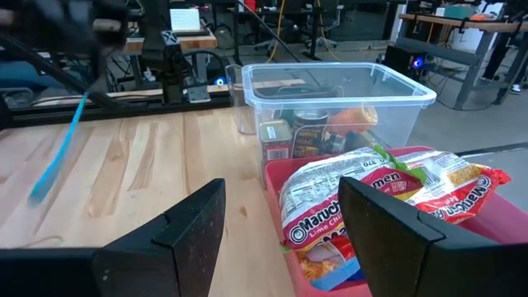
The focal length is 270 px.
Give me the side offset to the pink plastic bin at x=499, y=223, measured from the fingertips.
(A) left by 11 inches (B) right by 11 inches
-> (B)
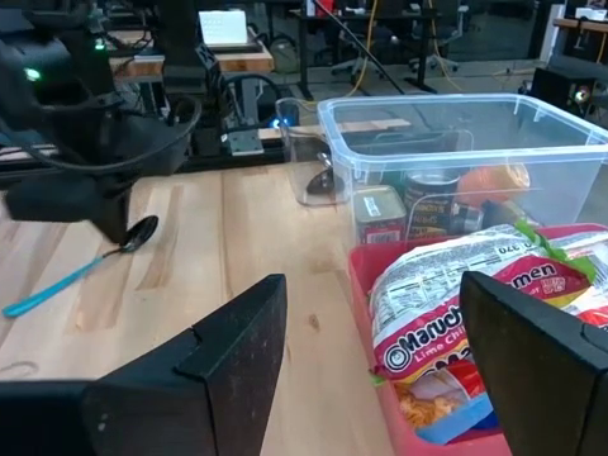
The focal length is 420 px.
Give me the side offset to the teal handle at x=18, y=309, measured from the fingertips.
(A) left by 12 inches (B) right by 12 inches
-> (A)
